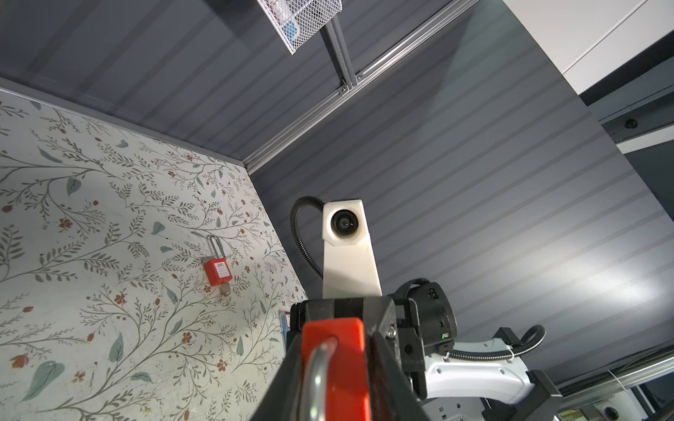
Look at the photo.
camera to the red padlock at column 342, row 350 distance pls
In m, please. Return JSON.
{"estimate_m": 0.081}
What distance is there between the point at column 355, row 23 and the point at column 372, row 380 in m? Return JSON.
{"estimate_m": 0.696}
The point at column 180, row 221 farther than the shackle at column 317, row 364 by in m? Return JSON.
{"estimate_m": 0.392}
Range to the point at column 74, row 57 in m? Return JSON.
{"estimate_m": 0.367}
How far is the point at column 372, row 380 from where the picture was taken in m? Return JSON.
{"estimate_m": 0.075}
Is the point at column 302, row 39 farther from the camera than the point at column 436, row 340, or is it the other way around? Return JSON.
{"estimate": "point at column 302, row 39"}
